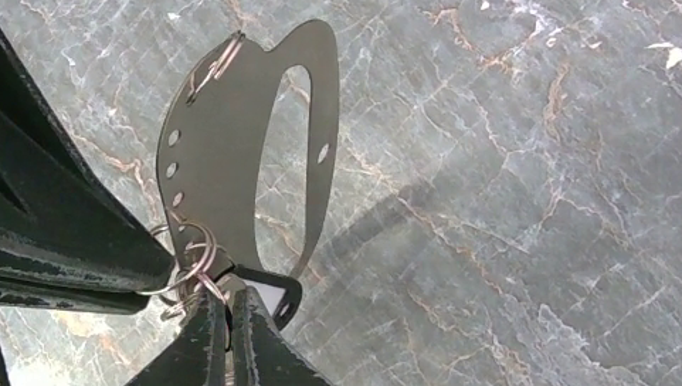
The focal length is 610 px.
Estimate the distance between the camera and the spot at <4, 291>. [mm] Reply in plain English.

Maybe 112 mm.

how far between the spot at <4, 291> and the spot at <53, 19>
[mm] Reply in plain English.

~269 mm

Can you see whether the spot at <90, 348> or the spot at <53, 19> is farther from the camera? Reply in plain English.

My answer is the spot at <53, 19>.

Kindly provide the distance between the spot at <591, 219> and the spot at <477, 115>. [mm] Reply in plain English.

~59 mm

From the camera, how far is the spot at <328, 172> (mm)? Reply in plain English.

Looks like 271 mm.

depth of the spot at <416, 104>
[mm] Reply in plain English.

It's roughly 271 mm from the lens.

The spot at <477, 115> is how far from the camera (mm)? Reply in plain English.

Looks like 264 mm.

